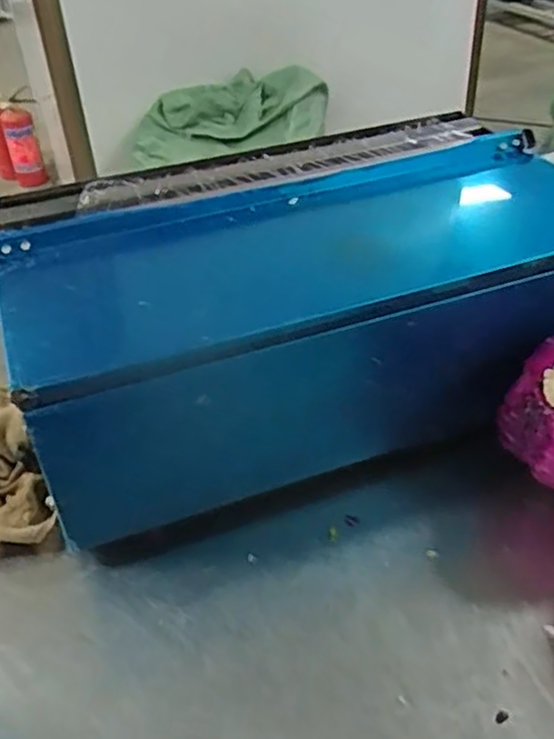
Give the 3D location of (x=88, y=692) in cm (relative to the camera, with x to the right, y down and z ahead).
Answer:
(-12.2, 20.8, 45.5)

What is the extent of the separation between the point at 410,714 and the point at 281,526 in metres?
0.172

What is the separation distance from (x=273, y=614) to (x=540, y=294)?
0.320 m

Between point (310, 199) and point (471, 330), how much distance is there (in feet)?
0.623

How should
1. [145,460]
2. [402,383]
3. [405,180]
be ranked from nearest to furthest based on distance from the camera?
[145,460], [402,383], [405,180]

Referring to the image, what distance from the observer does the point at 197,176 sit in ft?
2.183

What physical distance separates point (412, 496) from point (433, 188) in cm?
29.2

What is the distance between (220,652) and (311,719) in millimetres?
75

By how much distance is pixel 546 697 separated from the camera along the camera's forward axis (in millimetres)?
444

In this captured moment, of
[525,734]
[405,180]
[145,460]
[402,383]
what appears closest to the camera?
[525,734]

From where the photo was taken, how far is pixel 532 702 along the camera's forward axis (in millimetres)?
441

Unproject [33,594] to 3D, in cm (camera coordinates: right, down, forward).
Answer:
(-18.0, 16.6, 51.9)

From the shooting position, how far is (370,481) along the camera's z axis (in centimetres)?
60.8

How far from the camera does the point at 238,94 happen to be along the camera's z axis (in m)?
2.341

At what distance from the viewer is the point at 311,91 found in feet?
7.581

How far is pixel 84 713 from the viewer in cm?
44.5

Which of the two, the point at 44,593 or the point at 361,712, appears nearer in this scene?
the point at 361,712

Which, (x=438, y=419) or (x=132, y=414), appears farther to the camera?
(x=438, y=419)

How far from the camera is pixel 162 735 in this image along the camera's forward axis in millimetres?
431

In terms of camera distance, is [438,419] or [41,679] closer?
[41,679]

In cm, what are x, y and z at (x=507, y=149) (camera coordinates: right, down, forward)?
(22.7, -21.7, 70.3)

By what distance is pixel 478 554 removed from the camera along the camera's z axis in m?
0.532

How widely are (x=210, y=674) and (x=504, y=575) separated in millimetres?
221
